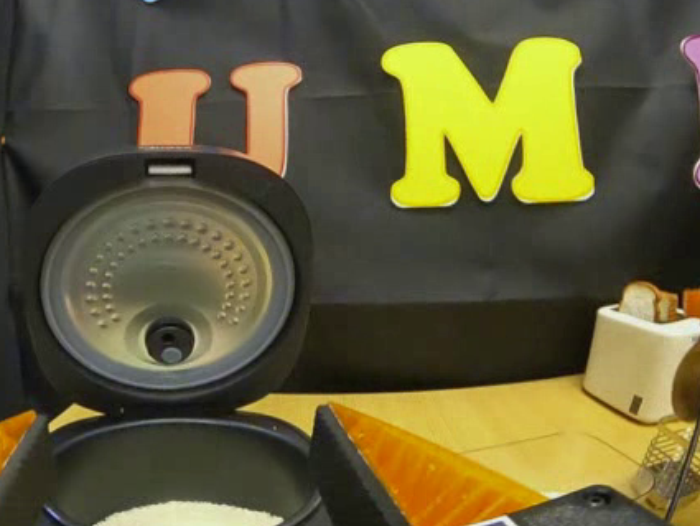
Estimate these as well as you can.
Point (625, 271) lies at roughly 78.8 centimetres from the camera.
The depth of the table at (552, 422) is 67.7 centimetres.
From the lens, the rice cooker at (182, 523) is about 35.0 centimetres away.
The distance from the camera to point (564, 488) comes out to 49.3 centimetres.
Between point (381, 300) and point (198, 434), the greater distance from the camera belongs to point (381, 300).
Point (452, 234) lies at roughly 81.9 centimetres from the camera.
Depth-wise, of point (514, 284) and point (177, 340), the nearer is point (177, 340).
The distance from point (564, 488) to the table at (552, 422) is 19.1 centimetres.
